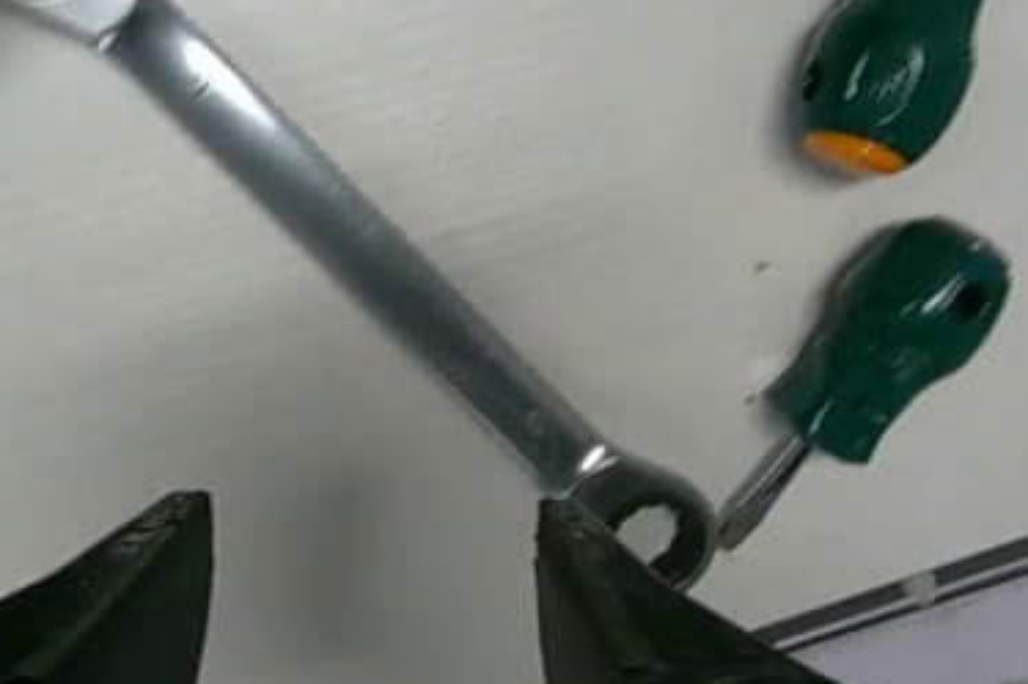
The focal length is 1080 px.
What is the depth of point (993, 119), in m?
0.262
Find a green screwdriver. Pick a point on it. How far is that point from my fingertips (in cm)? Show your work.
Where the fingertips would meet: at (369, 522), depth ≈ 14.9 cm
Green screwdriver: at (919, 300), depth ≈ 24.3 cm
Forward = object depth − fingertip depth = 24.3 − 14.9 = 9.4 cm
Right of the fingertips ≈ 12.1 cm
Down from the fingertips ≈ -3.9 cm
Distance = √(forward² + right² + down²) = √(9.4² + 12.1² + (-3.9)²) = 15.8 cm
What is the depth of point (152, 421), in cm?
25.8
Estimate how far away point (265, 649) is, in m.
0.281
